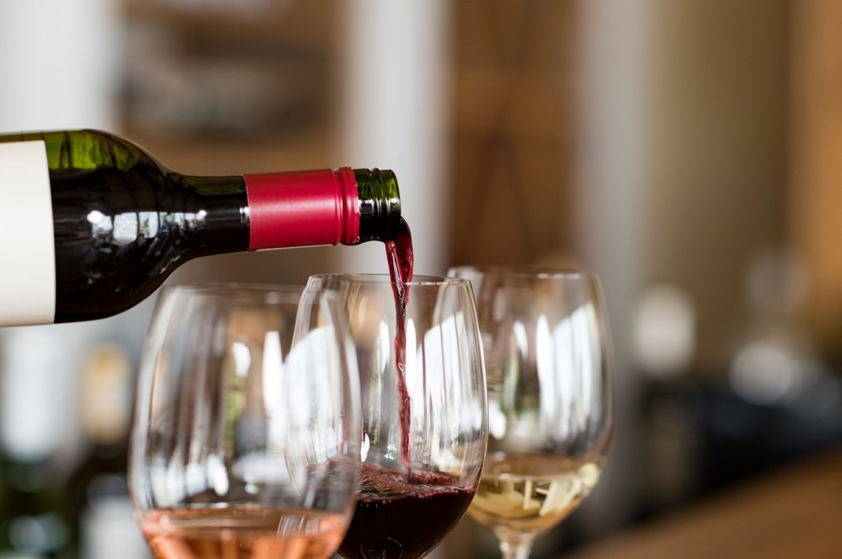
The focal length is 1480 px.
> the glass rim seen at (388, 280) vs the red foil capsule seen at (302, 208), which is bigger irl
The glass rim.
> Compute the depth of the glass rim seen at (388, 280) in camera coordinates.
599 millimetres.
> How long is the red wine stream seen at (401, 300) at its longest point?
103 millimetres.
